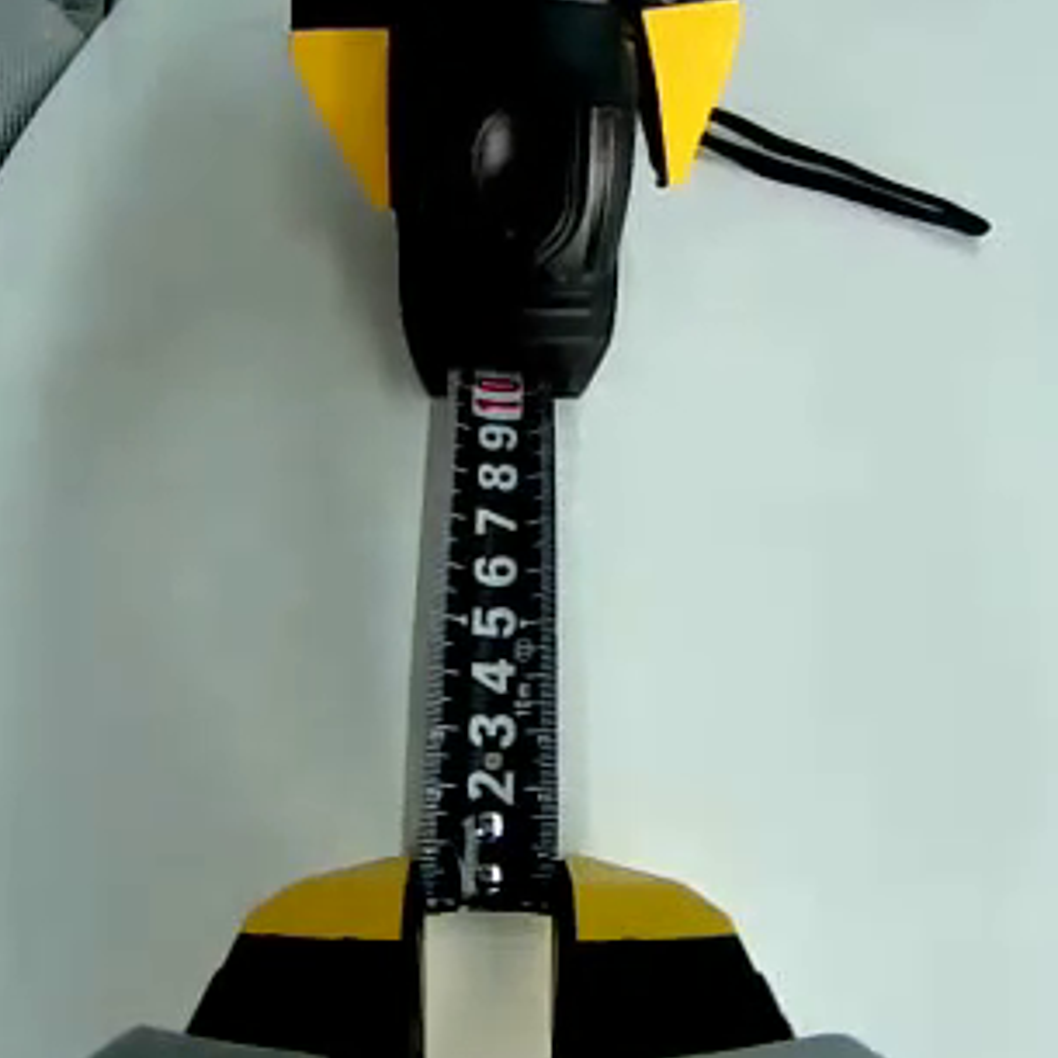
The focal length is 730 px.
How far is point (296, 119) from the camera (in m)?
0.204
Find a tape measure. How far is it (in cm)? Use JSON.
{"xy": [487, 851], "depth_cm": 11.5}
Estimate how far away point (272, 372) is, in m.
0.165
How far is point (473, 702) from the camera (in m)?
0.126
